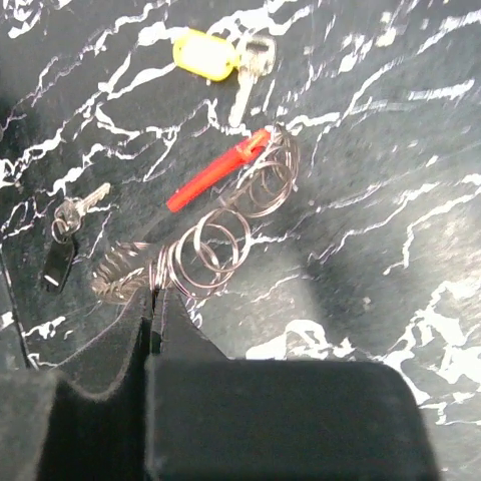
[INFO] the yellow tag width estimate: 2.3 centimetres
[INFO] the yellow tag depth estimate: 26.5 centimetres
